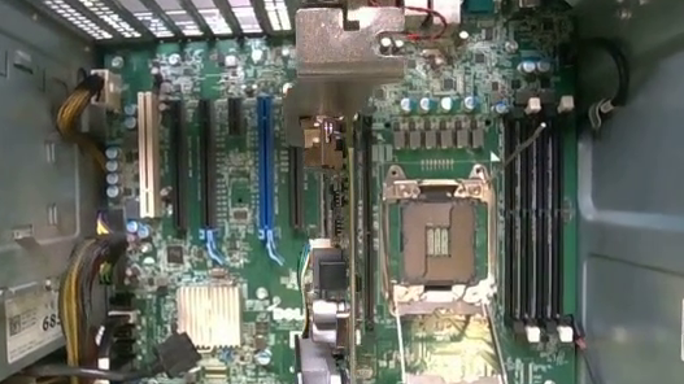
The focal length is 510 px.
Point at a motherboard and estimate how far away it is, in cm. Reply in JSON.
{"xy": [218, 328], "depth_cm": 35.5}
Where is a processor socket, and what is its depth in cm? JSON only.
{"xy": [438, 241], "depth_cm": 34.5}
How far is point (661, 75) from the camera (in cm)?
24.9
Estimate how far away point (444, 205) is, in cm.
34.2
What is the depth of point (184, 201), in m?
0.359
